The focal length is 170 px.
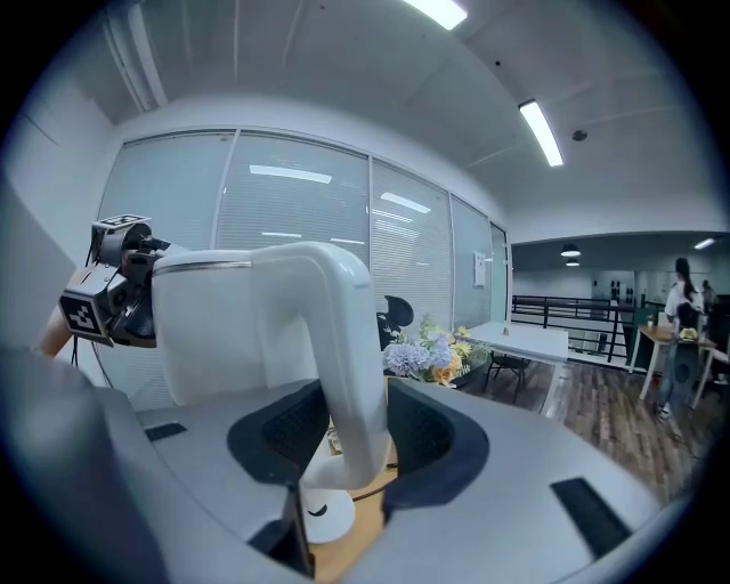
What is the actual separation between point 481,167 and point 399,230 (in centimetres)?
227.7

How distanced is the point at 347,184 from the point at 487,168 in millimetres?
2652

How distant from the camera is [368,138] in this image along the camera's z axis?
1.290 meters

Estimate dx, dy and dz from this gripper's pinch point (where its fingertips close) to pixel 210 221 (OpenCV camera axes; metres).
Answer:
(-0.936, -0.499, 0.700)

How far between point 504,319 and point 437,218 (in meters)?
2.499

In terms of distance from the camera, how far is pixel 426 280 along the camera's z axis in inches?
63.32

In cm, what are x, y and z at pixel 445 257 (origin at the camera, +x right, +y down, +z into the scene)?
(89.4, -40.3, 175.0)

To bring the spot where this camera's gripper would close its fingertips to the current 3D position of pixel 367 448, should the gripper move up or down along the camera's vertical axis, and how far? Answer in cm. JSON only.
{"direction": "down", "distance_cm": 3.6}

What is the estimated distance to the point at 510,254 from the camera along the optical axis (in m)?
2.698

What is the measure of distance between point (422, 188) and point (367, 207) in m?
0.771

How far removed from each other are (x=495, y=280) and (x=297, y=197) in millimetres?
3010

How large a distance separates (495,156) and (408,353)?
2.945 m

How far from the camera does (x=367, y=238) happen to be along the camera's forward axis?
4.320 ft

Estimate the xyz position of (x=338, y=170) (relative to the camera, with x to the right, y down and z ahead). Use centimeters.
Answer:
(-19.9, -97.8, 118.1)

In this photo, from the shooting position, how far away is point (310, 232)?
3.660 ft

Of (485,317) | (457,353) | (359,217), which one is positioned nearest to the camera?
(457,353)

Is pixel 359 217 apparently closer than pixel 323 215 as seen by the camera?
No

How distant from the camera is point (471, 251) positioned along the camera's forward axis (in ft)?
6.605

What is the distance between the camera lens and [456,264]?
6.053ft

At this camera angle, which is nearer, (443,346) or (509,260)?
(443,346)

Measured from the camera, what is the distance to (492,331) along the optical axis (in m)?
1.563

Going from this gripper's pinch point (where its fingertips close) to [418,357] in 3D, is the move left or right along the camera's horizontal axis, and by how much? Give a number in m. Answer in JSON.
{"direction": "right", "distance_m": 0.100}

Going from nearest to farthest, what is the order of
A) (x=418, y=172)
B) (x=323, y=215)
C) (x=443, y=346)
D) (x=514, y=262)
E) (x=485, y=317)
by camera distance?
(x=443, y=346)
(x=323, y=215)
(x=418, y=172)
(x=485, y=317)
(x=514, y=262)

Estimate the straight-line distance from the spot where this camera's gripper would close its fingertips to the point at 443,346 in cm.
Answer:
22.2

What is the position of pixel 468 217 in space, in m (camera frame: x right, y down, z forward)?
(1.408, -1.034, 1.991)

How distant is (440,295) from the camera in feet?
5.639

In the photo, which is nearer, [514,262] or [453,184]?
[453,184]
